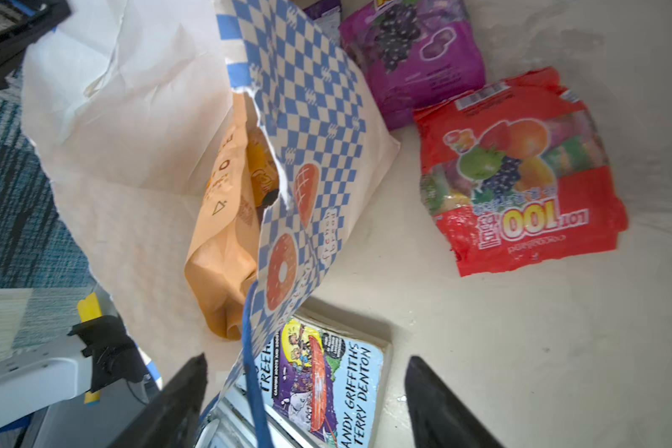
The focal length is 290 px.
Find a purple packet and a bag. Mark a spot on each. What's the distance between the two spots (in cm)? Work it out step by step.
Purple packet: pixel (409, 42), depth ≈ 32.6 cm
Bag: pixel (521, 201), depth ≈ 25.2 cm
Difference in the image plane ≈ 18.8 cm
Depth difference = 32.6 - 25.2 = 7.4 cm
Distance = sqrt(difference in the image plane^2 + depth difference^2) = sqrt(18.8^2 + 7.4^2) = 20.2 cm
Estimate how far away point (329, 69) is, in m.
0.19
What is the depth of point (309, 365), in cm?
35.2
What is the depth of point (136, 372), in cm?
39.4
